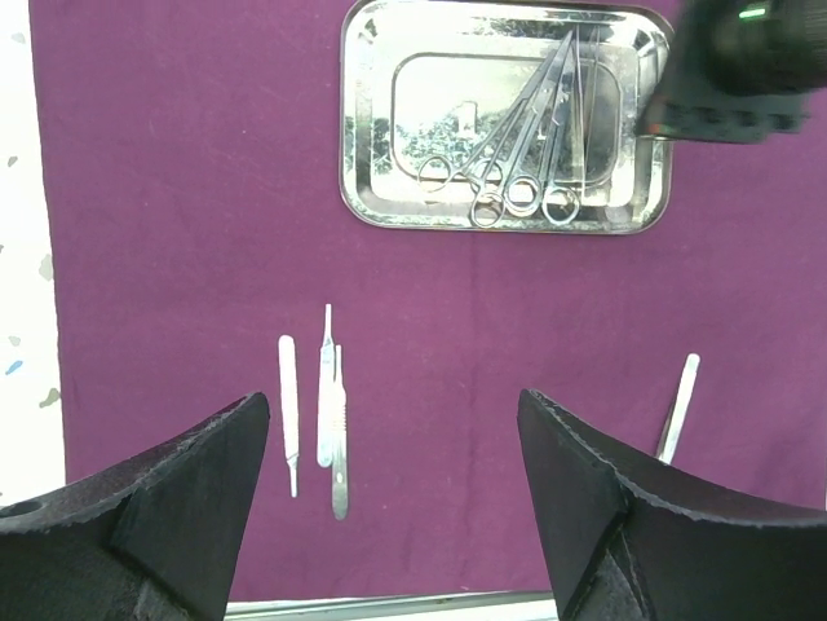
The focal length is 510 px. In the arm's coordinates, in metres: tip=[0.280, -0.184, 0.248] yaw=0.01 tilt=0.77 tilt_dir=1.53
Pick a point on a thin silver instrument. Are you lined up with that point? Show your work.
Thin silver instrument: pixel (286, 343)
Where the gripper would land if lowered vertically: (392, 325)
Offset right in the picture ≈ -0.080 m
Offset up in the picture ≈ -0.012 m
Picture right, in the arm's axes = (cos(yaw), sin(yaw)) = (cos(0.01), sin(0.01)) = (1.000, 0.010)
Picture up, in the arm's axes = (-sin(yaw), cos(yaw)) = (-0.010, 1.000)
Move = offset right * picture right + offset up * picture up = -0.080 * (1.000, 0.010) + (-0.012) * (-0.010, 1.000) = (-0.080, -0.013) m
Goal = tip + move = (0.280, -0.184) + (-0.080, -0.013) = (0.200, -0.197) m
Distance to move = sqrt((-0.080)^2 + (-0.013)^2) = 0.081 m
Lined up (within 0.02 m)? 0.081 >= 0.02, so no
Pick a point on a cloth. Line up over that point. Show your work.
Cloth: pixel (208, 238)
Where the gripper would land if lowered vertically: (392, 325)
Offset right in the picture ≈ -0.134 m
Offset up in the picture ≈ 0.064 m
Picture right, in the arm's axes = (cos(yaw), sin(yaw)) = (cos(0.01), sin(0.01)) = (1.000, 0.010)
Picture up, in the arm's axes = (-sin(yaw), cos(yaw)) = (-0.010, 1.000)
Move = offset right * picture right + offset up * picture up = -0.134 * (1.000, 0.010) + 0.064 * (-0.010, 1.000) = (-0.135, 0.063) m
Goal = tip + move = (0.280, -0.184) + (-0.135, 0.063) = (0.145, -0.121) m
Distance to move = sqrt((-0.135)^2 + 0.063^2) = 0.149 m
Already lined up (within 0.02 m)? 0.149 >= 0.02, so no
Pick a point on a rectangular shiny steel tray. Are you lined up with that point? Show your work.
Rectangular shiny steel tray: pixel (437, 74)
Where the gripper would land if lowered vertically: (392, 325)
Offset right in the picture ≈ 0.033 m
Offset up in the picture ≈ 0.186 m
Picture right, in the arm's axes = (cos(yaw), sin(yaw)) = (cos(0.01), sin(0.01)) = (1.000, 0.010)
Picture up, in the arm's axes = (-sin(yaw), cos(yaw)) = (-0.010, 1.000)
Move = offset right * picture right + offset up * picture up = 0.033 * (1.000, 0.010) + 0.186 * (-0.010, 1.000) = (0.031, 0.186) m
Goal = tip + move = (0.280, -0.184) + (0.031, 0.186) = (0.311, 0.002) m
Distance to move = sqrt(0.031^2 + 0.186^2) = 0.189 m
Lined up (within 0.02 m)? 0.189 >= 0.02, so no
